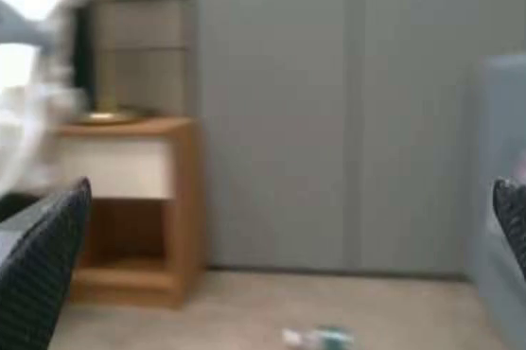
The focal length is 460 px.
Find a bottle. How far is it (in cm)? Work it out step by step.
Location: (319, 341)
Edge pixels: (283, 343), (353, 343)
Size in pixels = 353 - 283 = 70 px
Actual size: about 19.1 cm
Distance from the camera = focal length * actual size / size in pixels = 460 * 19.1 / 70 = 125.5 cm
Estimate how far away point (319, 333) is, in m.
1.237
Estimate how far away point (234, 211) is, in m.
1.683
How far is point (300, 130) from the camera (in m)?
1.583
